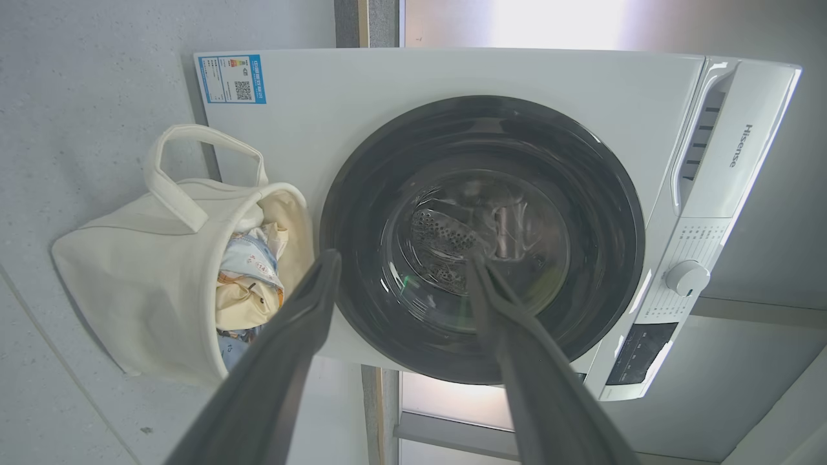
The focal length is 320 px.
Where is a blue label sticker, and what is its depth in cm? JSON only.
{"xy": [230, 73], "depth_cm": 47.1}
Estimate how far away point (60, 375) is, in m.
0.359
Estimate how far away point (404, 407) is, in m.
2.059
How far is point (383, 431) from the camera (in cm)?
181.2
